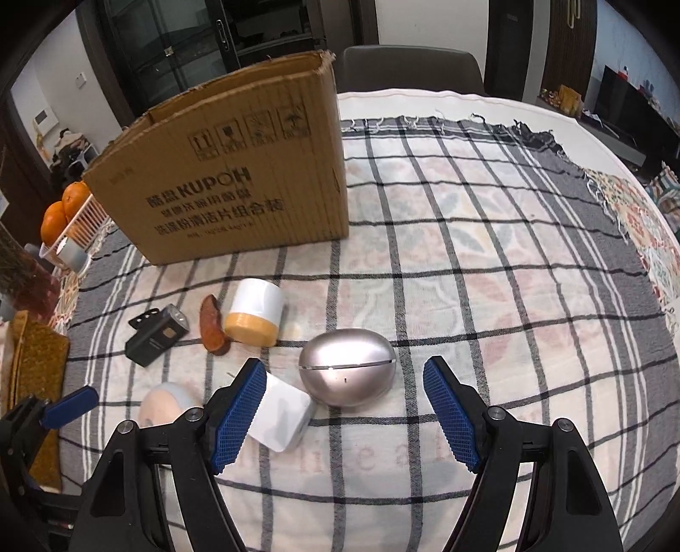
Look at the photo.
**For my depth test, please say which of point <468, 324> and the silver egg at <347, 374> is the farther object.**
Point <468, 324>.

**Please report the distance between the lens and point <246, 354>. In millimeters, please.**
About 193 millimeters.

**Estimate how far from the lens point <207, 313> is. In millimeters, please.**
About 205 millimeters.

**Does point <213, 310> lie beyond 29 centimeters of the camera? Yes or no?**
No.

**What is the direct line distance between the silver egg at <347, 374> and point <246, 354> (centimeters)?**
About 8.8 centimeters.

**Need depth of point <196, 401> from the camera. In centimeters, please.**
About 16.2 centimeters.

